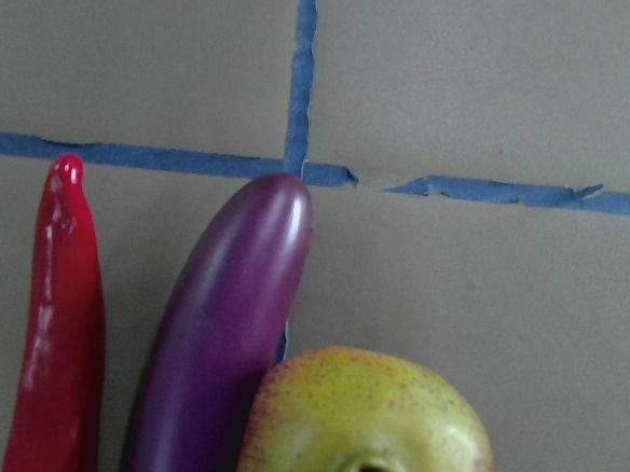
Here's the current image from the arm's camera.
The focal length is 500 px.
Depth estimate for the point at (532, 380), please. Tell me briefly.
Depth: 21 centimetres.
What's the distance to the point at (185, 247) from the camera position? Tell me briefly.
About 21 centimetres from the camera.
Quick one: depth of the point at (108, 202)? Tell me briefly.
Around 21 centimetres.
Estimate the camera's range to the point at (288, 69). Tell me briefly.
23 centimetres.
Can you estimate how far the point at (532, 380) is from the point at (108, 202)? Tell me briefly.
Roughly 19 centimetres in a straight line.
